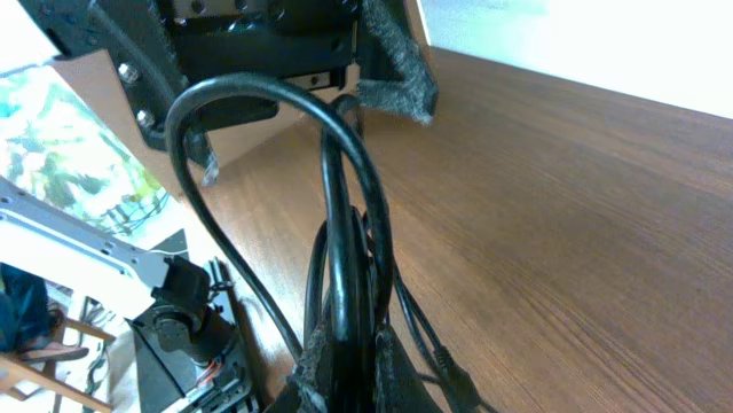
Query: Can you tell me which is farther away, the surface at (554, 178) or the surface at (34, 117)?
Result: surface at (34, 117)
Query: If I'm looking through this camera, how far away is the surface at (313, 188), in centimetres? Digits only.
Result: 76.1
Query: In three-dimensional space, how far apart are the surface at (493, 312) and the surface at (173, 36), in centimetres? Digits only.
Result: 42.2
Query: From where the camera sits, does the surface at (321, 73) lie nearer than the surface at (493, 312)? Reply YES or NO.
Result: YES
